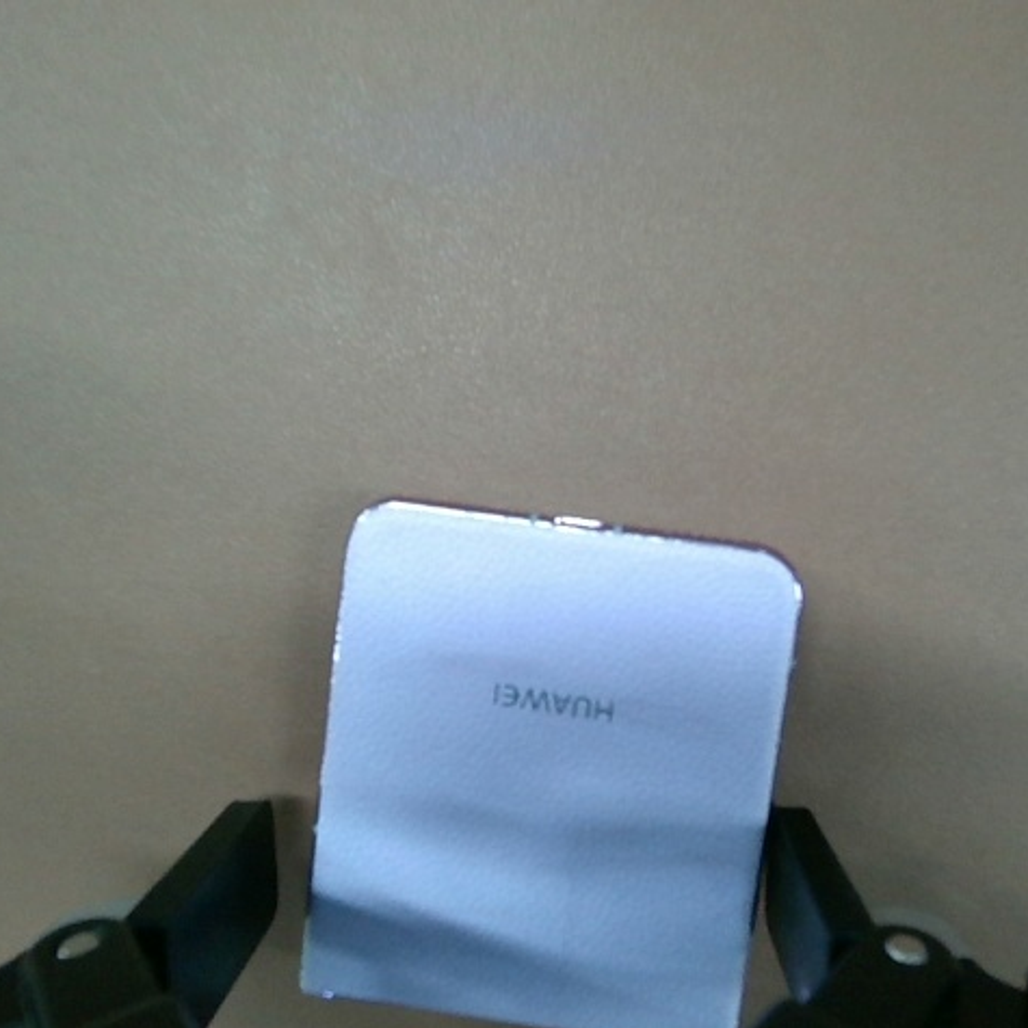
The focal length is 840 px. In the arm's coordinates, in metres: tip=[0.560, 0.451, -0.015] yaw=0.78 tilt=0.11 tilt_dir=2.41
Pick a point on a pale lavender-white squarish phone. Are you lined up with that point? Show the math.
Pale lavender-white squarish phone: at (548, 758)
Where the gripper would land: (527, 827)
Offset right in the image ~ 0.006 m
Offset up in the image ~ 0.021 m
Image right, in the arm's axes = (cos(yaw), sin(yaw)) = (cos(0.78), sin(0.78)) = (0.711, 0.703)
Image up, in the arm's axes = (-sin(yaw), cos(yaw)) = (-0.703, 0.711)
Move = offset right * image right + offset up * image up = 0.006 * (0.711, 0.703) + 0.021 * (-0.703, 0.711) = (-0.010, 0.019) m
Goal = tip + move = (0.560, 0.451) + (-0.010, 0.019) = (0.550, 0.470) m
Distance to move = sqrt((-0.010)**2 + 0.019**2) = 0.021 m
Lined up (within 0.02 m)? 0.021 >= 0.02, so no
